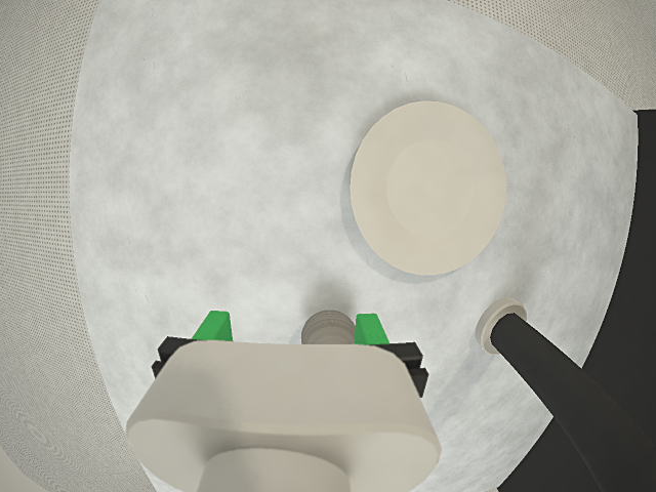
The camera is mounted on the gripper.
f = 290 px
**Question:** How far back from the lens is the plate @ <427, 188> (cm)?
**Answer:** 31.5 centimetres

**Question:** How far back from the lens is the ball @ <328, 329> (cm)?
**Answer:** 29.4 centimetres

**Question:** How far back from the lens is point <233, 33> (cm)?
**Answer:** 25.5 centimetres

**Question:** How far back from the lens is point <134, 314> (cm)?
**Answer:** 33.2 centimetres

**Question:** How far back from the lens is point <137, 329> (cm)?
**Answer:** 33.8 centimetres

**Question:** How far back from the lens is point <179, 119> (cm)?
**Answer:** 27.7 centimetres

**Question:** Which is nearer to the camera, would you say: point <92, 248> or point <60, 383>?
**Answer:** Point <92, 248>

